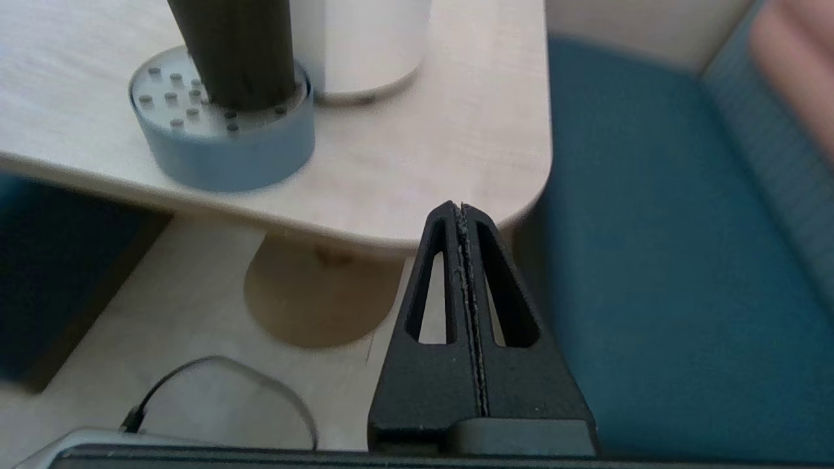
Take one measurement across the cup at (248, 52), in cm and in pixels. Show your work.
Real size ≈ 6.1 cm
Endpoints: (192, 57), (293, 49)
Size in the image = √((293 - 192)² + (57 - 49)²) = 101 px
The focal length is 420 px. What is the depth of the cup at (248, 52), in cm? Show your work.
Distance from the camera = focal length · real size / size in the image = 420 · 6.1 / 101 = 25.4 cm
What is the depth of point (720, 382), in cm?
59.4
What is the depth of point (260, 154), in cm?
28.4
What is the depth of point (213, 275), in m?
1.052
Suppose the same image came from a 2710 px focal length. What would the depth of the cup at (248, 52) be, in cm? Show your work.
Distance from the camera = focal length · real size / size in the image = 2710 · 6.1 / 101 = 163.7 cm
